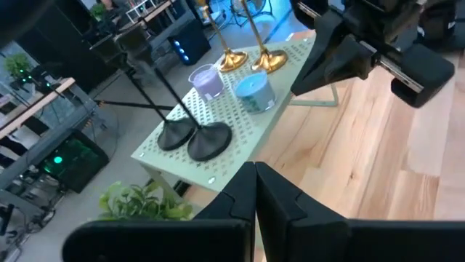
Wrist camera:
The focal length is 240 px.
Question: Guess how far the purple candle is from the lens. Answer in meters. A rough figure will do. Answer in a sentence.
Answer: The purple candle is at a depth of 0.41 m.

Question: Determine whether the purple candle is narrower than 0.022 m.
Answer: no

